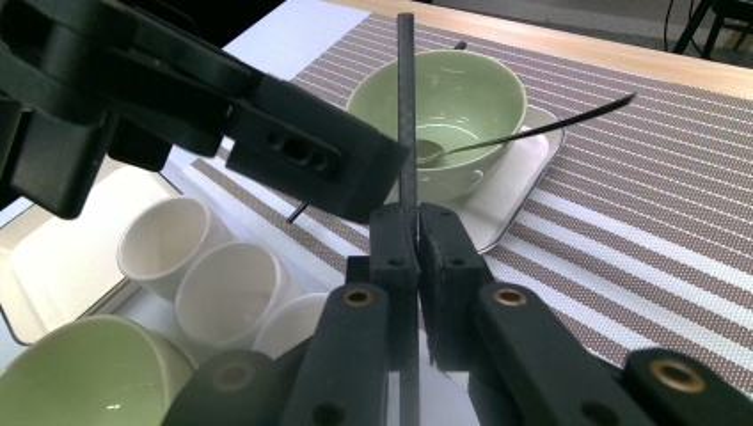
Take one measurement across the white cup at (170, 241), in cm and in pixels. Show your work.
Real size ≈ 6.0 cm
Opposite edges: (133, 281), (205, 205)
Size in pixels = √((205 - 133)² + (281 - 205)²) = 105 px
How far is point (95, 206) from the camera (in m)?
0.36
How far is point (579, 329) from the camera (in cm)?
22.5
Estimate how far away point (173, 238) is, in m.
0.27
